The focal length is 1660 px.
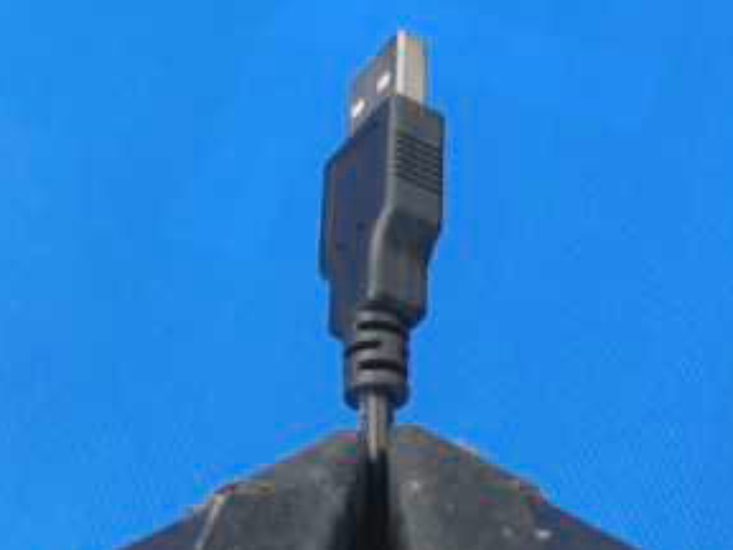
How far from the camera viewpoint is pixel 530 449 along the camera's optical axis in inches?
10.54

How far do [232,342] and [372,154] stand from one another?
121 mm

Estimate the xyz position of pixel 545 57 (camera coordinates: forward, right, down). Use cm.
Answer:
(31.4, 3.4, -4.1)

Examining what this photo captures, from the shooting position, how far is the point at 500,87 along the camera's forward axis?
30.9 cm

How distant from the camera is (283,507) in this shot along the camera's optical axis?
0.126 metres

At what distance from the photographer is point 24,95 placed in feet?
0.992

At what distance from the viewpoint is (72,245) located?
0.935ft

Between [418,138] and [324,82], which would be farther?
[324,82]

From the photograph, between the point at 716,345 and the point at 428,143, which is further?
the point at 716,345

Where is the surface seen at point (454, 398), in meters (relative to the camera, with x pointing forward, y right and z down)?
(0.272, 0.014, 0.020)

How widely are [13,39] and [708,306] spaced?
0.135 metres

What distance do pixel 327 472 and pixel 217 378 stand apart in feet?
0.455

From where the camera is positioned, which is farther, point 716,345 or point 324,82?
point 324,82

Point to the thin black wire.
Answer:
[380,230]

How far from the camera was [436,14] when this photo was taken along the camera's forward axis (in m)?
0.318

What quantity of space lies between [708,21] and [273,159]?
0.295 ft

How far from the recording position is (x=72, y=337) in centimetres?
27.5

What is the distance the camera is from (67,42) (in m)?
0.310
